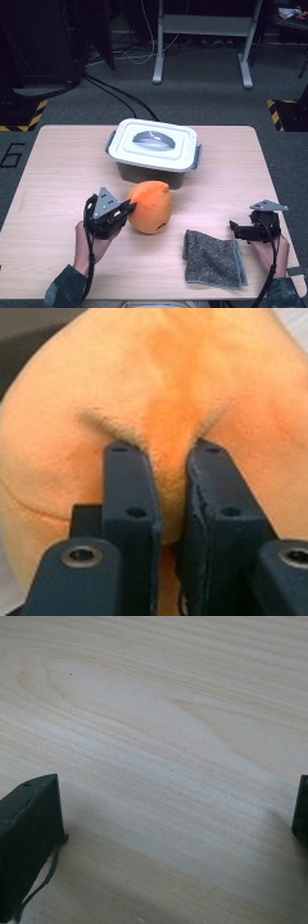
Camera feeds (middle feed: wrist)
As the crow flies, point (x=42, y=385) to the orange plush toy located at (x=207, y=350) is 4.2 centimetres.
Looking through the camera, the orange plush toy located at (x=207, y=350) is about 12.4 centimetres away.
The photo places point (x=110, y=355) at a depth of 12.1 centimetres.
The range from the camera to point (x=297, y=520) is 13.6 centimetres.
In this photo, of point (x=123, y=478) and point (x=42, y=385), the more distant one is point (x=42, y=385).
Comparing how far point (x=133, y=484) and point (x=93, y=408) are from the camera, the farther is point (x=93, y=408).
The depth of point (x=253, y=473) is 12.9 centimetres.
